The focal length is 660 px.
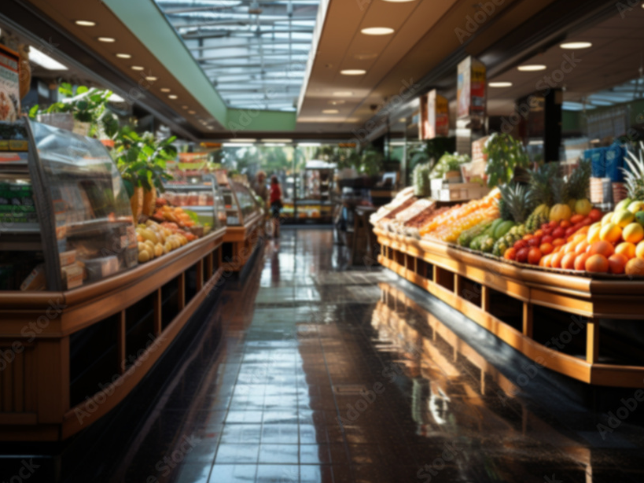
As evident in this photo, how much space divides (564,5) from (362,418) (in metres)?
4.57

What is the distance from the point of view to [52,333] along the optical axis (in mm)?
2730

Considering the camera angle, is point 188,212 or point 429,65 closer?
point 188,212

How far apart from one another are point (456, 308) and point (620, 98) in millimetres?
6995

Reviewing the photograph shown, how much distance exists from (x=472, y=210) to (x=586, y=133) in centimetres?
628

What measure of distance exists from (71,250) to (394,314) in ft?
14.4

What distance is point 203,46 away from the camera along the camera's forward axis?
13598 mm

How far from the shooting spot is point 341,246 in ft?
50.1

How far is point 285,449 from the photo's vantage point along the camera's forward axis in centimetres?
314

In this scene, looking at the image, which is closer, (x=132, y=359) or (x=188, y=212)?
(x=132, y=359)

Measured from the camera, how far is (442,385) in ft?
14.0

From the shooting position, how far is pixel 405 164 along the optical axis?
1398 cm

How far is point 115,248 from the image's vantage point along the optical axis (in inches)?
145

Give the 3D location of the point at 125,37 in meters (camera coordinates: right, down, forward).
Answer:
(-2.42, -2.51, 8.20)

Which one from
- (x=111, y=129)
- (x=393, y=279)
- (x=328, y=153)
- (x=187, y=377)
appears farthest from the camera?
(x=328, y=153)

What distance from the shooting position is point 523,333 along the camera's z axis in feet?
15.0

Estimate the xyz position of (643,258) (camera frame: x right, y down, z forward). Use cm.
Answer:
(180, 10, 374)

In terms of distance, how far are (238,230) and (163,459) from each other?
6.45 m

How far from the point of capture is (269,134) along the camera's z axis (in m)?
23.2

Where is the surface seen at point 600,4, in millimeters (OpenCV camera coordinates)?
(2364, -2013, 5678)

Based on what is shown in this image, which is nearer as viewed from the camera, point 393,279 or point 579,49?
point 579,49

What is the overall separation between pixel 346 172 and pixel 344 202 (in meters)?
3.21

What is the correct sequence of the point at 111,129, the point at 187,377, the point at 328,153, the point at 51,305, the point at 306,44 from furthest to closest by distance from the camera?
the point at 328,153 → the point at 306,44 → the point at 111,129 → the point at 187,377 → the point at 51,305
